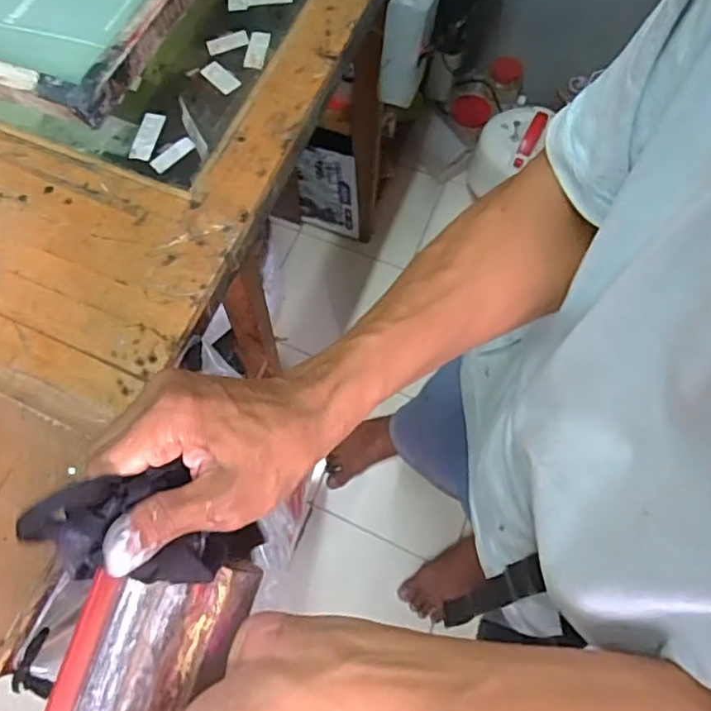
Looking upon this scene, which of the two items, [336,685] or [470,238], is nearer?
[336,685]

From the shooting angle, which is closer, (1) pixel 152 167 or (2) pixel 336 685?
(2) pixel 336 685

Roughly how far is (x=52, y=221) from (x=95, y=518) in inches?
18.89

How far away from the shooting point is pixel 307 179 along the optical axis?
1.306 meters

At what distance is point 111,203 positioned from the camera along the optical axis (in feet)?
2.101

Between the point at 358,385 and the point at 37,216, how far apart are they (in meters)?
0.505

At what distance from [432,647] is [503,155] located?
1.267 m

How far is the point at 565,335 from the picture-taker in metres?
0.385

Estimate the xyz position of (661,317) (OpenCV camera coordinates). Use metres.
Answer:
(0.144, -0.023, 0.311)

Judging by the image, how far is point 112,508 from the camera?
0.272 meters

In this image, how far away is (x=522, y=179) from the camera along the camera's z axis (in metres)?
0.381

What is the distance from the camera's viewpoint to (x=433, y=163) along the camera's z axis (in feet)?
5.116

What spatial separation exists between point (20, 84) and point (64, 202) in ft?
0.464

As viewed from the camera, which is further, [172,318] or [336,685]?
[172,318]

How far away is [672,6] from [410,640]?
332 mm

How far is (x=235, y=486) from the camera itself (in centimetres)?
28.2

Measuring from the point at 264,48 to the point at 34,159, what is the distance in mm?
325

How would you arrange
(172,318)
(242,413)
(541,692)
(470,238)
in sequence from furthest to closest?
(172,318) > (470,238) > (541,692) > (242,413)

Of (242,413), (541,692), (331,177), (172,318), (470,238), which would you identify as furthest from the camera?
(331,177)

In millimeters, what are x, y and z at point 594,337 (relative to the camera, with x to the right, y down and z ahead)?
(133, -15, 366)

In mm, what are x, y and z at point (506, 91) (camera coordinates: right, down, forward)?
(397, -716, 1581)

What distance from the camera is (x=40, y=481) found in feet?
1.757

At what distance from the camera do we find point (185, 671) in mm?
327
